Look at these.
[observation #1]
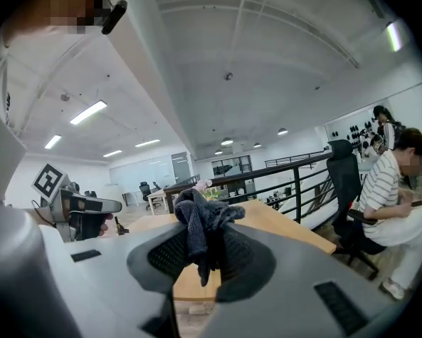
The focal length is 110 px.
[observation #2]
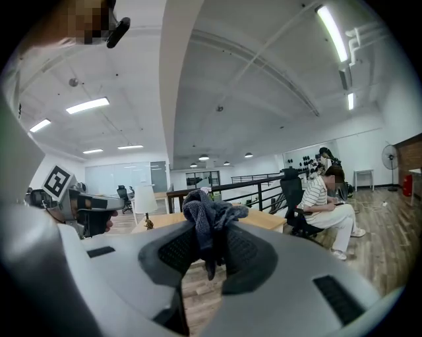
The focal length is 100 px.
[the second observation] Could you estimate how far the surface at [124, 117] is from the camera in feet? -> 8.5 ft
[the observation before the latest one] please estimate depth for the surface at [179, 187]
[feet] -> 3.4 ft
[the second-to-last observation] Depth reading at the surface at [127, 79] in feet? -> 5.3 ft
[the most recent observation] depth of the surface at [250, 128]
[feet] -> 14.7 ft
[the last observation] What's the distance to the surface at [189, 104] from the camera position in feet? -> 8.6 ft
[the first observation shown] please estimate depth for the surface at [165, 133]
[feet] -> 16.4 ft
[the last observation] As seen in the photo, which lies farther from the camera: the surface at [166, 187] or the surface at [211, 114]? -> The surface at [166, 187]
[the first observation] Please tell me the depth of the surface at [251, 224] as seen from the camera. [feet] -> 1.9 ft
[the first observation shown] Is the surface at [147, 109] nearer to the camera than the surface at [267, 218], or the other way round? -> The surface at [267, 218]
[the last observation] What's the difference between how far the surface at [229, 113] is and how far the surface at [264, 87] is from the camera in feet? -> 4.1 ft
